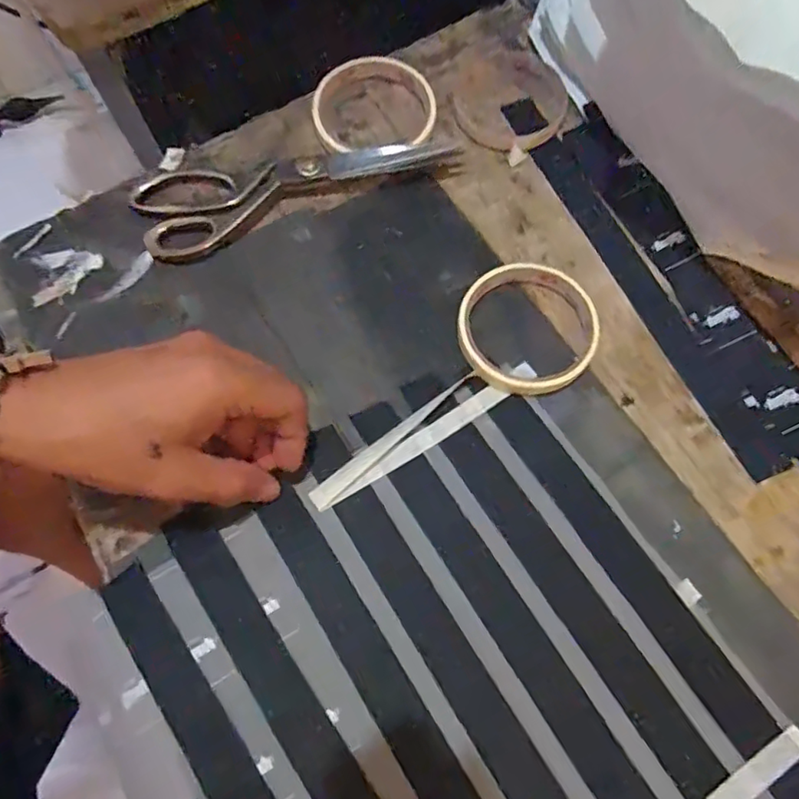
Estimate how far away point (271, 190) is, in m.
0.393
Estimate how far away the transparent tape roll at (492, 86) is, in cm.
42.7
